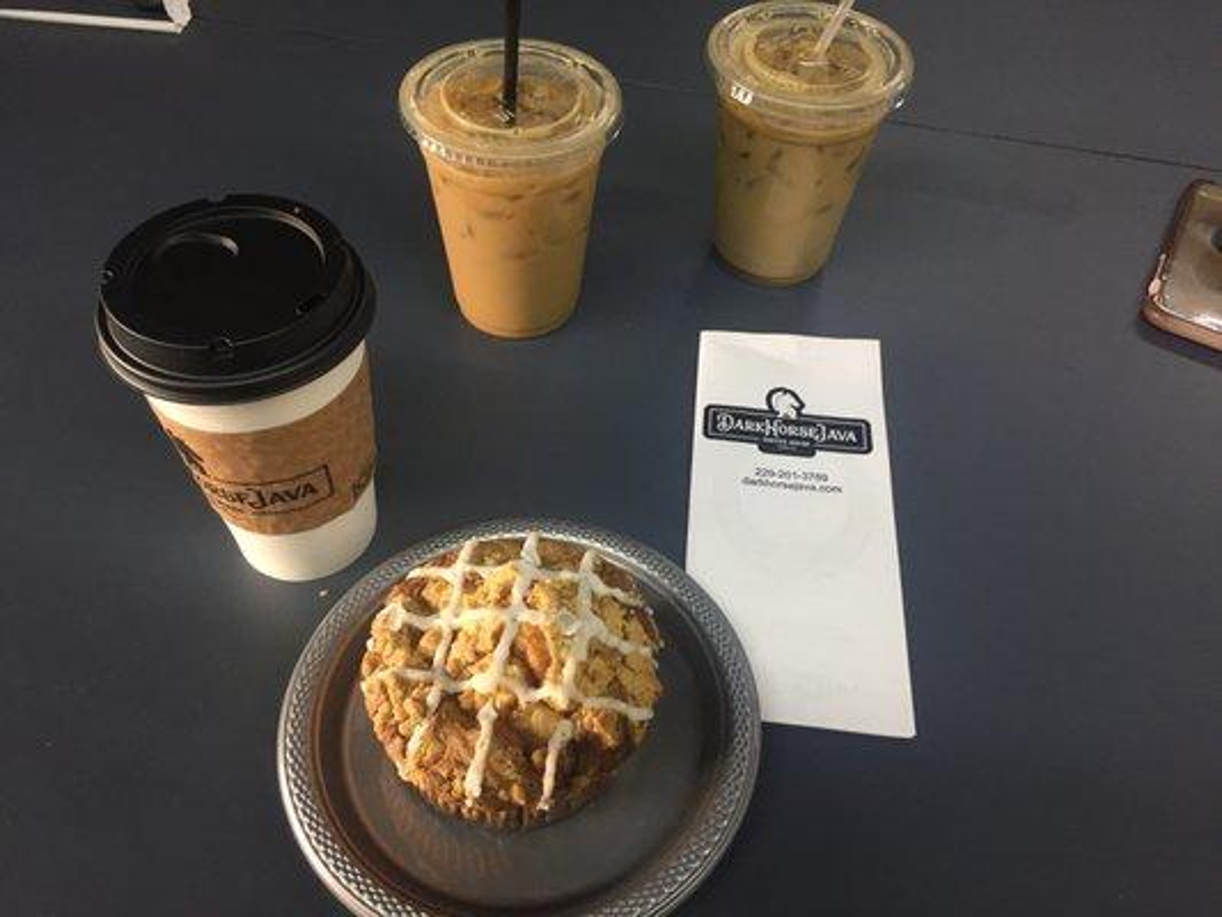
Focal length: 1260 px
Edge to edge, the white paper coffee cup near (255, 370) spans 8 centimetres.
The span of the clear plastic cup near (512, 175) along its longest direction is 13 centimetres.
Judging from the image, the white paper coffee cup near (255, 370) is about 14 centimetres long.
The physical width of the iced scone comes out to 10 centimetres.
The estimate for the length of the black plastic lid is 9 centimetres.
